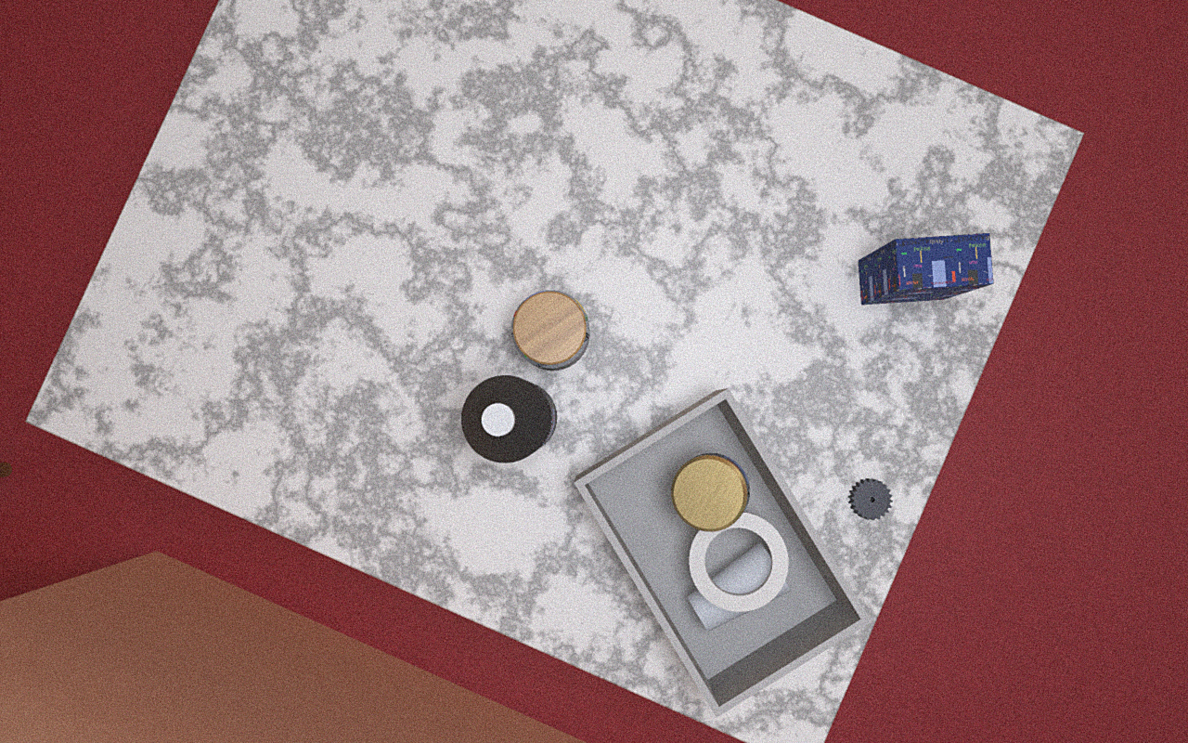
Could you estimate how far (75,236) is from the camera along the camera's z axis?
6.529 ft

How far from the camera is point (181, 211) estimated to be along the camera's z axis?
51.05 inches

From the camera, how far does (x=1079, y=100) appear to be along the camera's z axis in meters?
1.999

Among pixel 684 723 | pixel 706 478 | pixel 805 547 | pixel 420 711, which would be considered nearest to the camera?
pixel 706 478

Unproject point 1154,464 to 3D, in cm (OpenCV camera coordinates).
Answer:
(104.6, 17.4, 197.4)

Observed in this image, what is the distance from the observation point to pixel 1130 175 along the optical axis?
1994 millimetres

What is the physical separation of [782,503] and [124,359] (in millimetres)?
812

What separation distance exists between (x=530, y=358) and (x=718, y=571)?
13.81 inches

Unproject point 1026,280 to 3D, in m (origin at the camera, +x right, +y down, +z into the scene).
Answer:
(0.814, -0.172, 1.986)

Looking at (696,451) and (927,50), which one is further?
(927,50)

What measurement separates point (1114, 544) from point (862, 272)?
3.429 ft

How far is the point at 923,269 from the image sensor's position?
1.130 metres

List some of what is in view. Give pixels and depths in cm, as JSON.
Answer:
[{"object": "jar", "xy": [550, 330], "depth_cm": 118.7}, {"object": "can", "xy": [710, 492], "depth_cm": 116.4}]

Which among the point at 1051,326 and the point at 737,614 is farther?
the point at 1051,326

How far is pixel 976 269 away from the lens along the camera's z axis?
1.130m

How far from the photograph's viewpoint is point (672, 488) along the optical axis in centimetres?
117.7

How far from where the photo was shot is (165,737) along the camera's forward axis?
50.00 inches

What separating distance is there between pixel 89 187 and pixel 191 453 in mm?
957
